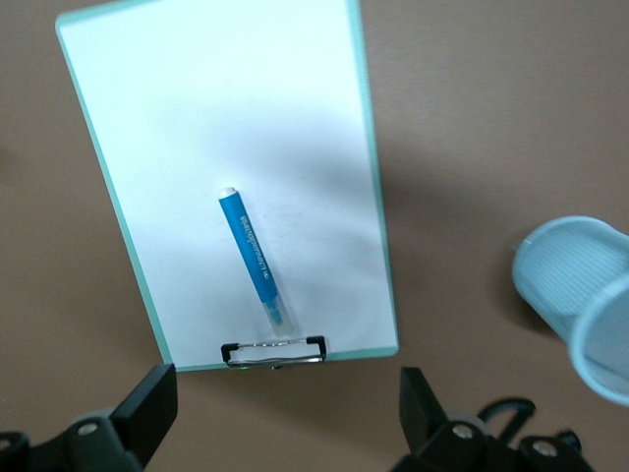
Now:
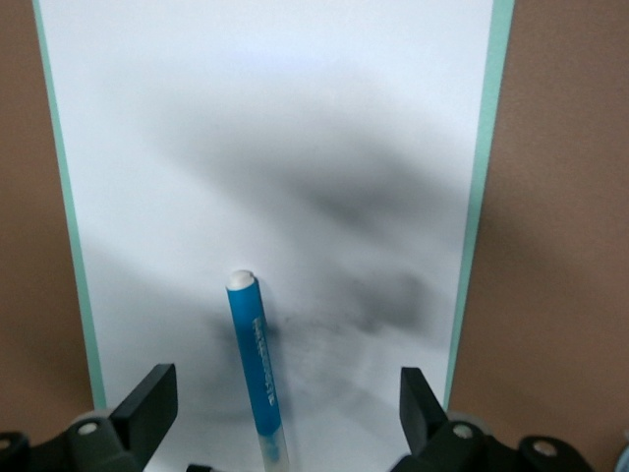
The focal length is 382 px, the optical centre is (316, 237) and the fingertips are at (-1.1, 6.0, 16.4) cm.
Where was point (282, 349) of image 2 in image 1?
[266, 239]
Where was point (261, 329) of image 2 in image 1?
[248, 225]
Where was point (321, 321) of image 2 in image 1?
[287, 211]
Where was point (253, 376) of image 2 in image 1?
[249, 260]
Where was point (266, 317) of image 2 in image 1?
[249, 216]
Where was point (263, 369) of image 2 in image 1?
[255, 253]
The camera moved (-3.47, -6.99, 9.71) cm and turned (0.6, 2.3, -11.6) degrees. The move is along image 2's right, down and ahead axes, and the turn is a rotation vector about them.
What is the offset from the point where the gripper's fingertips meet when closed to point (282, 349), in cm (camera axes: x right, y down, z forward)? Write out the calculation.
Same point in image 1: (266, 239)
Lens distortion: small
With the camera's turn undone = (266, 239) rotated by (-0.6, -2.3, 11.6) degrees = (251, 231)
Shift in y = 231 - 349 = -118 px
Pixels from centre = 231 - 237 = -6 px
Depth = (focal length * move down - pixels from centre * move ahead) / shift = (382 * (-6.99) - (-6) * 9.71) / (-118) = (-2670.18 - (-58.26)) / (-118) = -2611.92 / (-118) = 22.1 cm
Right of the camera = (x - centre x) * depth / focal length = (282 - 316) * 22.1 / 382 = -2.0 cm
Down from the camera = (y - centre y) * depth / focal length = (349 - 237) * 22.1 / 382 = 6.5 cm
From the fingertips = (right, down, depth) - fingertips = (-2.0, 6.5, 22.1) - (-1.1, 6.0, 16.4) = (-0.9, 0.5, 5.7) cm
Would closing now pinch that exact spot? no
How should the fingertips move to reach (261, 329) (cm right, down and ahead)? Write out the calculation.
Same point in image 1: (248, 225)
Lens distortion: small
With the camera's turn undone = (248, 225) rotated by (-0.6, -2.3, 11.6) degrees = (236, 214)
Shift in y = 214 - 329 = -115 px
Pixels from centre = 214 - 237 = -23 px
Depth = (focal length * move down - pixels from centre * move ahead) / shift = (382 * (-6.99) - (-23) * 9.71) / (-115) = (-2670.18 - (-223.33)) / (-115) = -2446.85 / (-115) = 21.3 cm
Right of the camera = (x - centre x) * depth / focal length = (261 - 316) * 21.3 / 382 = -3.1 cm
Down from the camera = (y - centre y) * depth / focal length = (329 - 237) * 21.3 / 382 = 5.1 cm
From the fingertips = (right, down, depth) - fingertips = (-3.1, 5.1, 21.3) - (-1.1, 6.0, 16.4) = (-2.0, -0.9, 4.9) cm
Would closing now pinch that exact spot? no
